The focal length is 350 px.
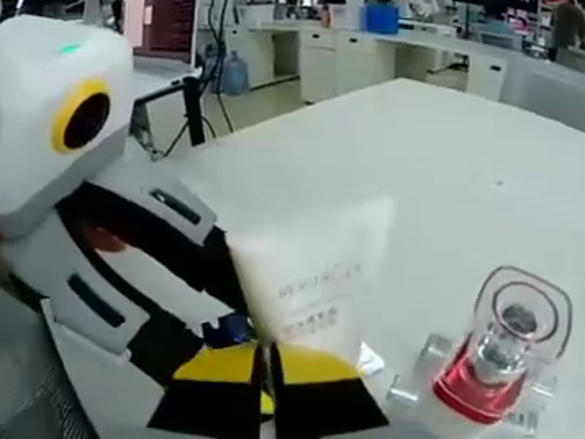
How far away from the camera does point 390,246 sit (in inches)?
14.86

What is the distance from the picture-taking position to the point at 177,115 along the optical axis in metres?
2.043

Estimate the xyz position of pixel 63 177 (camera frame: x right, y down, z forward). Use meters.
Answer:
(-0.083, -0.014, 0.105)

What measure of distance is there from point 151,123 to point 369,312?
1.993 m

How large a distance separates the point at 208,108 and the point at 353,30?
5.091ft

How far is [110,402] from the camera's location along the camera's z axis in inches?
8.63

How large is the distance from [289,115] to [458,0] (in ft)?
16.607

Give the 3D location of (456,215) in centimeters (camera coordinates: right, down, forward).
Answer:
(21.7, -0.2, 42.0)

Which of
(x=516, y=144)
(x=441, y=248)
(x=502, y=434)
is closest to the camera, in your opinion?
(x=502, y=434)

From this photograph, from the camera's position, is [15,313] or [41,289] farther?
[15,313]

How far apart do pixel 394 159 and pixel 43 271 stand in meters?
0.535

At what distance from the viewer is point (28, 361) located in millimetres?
228

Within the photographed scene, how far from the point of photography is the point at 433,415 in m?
0.122

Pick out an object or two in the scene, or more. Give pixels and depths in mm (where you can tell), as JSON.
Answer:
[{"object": "tube", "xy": [315, 276]}, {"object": "pink-red core", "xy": [495, 366], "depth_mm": 101}]

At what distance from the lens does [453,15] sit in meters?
4.041

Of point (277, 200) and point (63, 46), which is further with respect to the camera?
point (277, 200)

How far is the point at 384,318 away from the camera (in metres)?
0.296

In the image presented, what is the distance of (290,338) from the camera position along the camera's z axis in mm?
117
